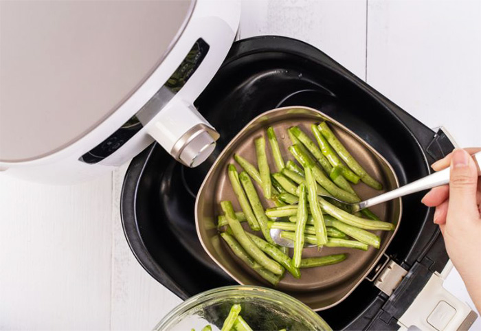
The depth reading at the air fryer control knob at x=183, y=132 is 0.637 m.
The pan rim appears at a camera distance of 0.720 m.
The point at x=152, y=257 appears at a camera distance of 0.720 m.
